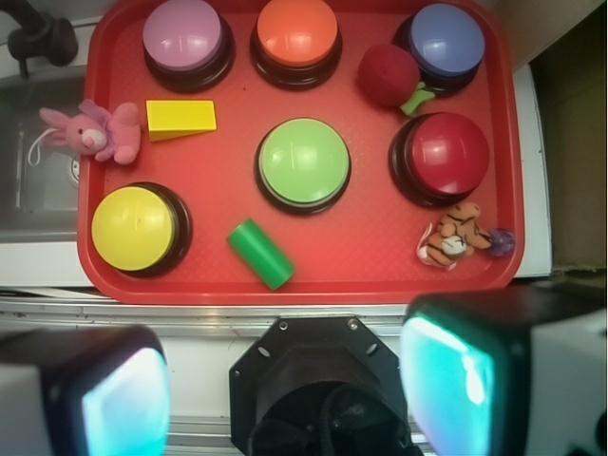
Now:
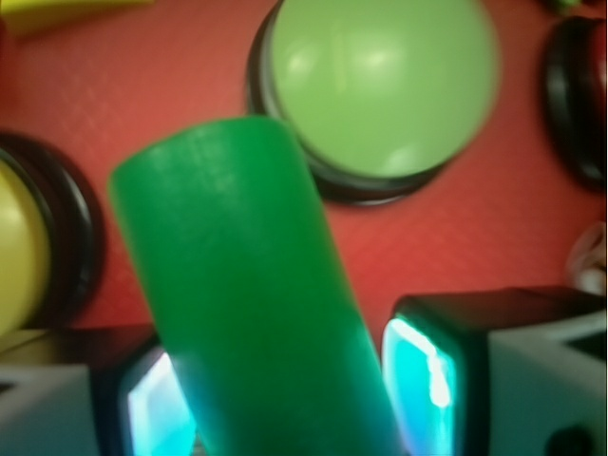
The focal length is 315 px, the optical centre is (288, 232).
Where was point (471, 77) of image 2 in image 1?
[340, 163]
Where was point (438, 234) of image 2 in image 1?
[342, 229]
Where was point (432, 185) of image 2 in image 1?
[338, 207]
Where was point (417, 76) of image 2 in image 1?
[318, 164]
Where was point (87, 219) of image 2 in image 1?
[188, 220]
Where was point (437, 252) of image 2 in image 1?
[342, 237]
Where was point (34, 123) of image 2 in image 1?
[161, 179]
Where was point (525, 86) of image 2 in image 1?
[386, 159]
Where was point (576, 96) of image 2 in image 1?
[402, 164]
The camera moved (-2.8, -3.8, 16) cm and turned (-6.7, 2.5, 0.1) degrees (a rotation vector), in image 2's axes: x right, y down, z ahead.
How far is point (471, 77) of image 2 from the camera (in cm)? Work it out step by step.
Match in image 1: (340, 163)
Lens distortion: too large to triangulate
Estimated depth ~ 9.9 cm
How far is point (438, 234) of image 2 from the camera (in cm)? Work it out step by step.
Match in image 1: (342, 229)
Lens distortion: small
Corrected for the turn = (342, 229) rotated by (6.7, -2.5, -0.1) degrees = (328, 192)
Disparity in x = 328 - 438 = -110 px
Pixels from centre = 328 - 288 = 40 px
Depth = (focal length * move right - pixels from centre * move ahead) / disparity = (315 * (-2.8) - 40 * 16) / (-110) = (-882 - 640) / (-110) = -1522 / (-110) = 13.8 cm
